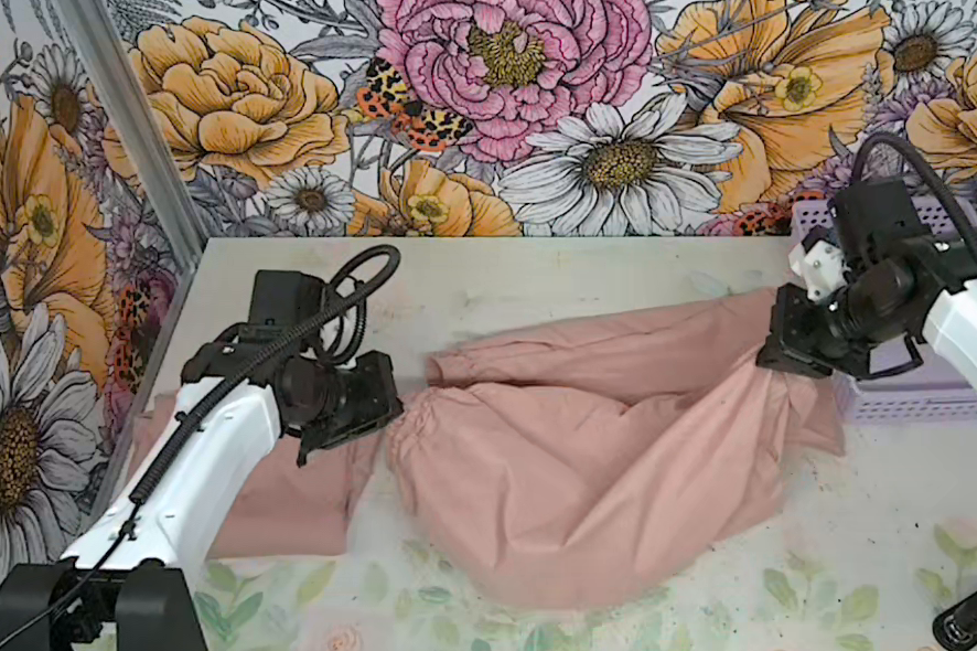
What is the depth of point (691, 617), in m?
0.888
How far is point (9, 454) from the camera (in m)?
0.862
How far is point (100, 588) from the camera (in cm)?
45.5
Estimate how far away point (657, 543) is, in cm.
82.1
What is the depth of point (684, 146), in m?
1.148
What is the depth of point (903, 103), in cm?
110.0
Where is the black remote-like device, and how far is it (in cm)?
(955, 629), 87.0 cm
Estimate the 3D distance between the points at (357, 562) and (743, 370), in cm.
47.2
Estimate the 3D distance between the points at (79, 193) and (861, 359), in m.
0.893
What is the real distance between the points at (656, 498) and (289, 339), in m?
0.383
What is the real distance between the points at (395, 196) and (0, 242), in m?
0.504
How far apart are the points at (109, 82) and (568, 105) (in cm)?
56.6
